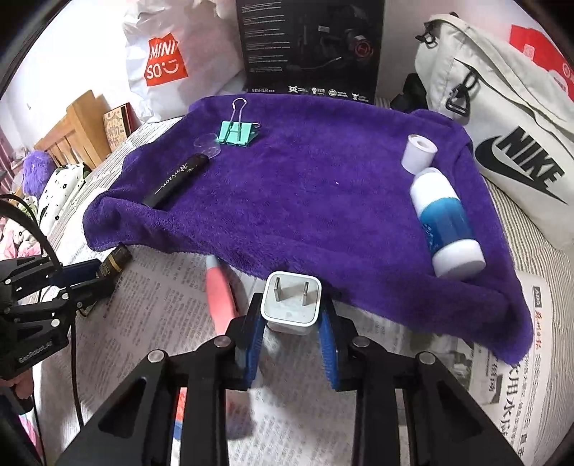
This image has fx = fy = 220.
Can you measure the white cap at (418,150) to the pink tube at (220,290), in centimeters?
That's roughly 19.5 cm.
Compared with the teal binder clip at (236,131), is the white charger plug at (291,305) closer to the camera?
Yes
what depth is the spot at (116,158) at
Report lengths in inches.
The spot at (116,158) sits about 10.3 in away.
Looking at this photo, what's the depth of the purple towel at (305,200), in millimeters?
About 167 mm from the camera.
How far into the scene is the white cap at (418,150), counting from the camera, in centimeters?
It's roughly 16.2 cm from the lens.
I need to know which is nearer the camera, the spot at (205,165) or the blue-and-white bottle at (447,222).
That's the blue-and-white bottle at (447,222).
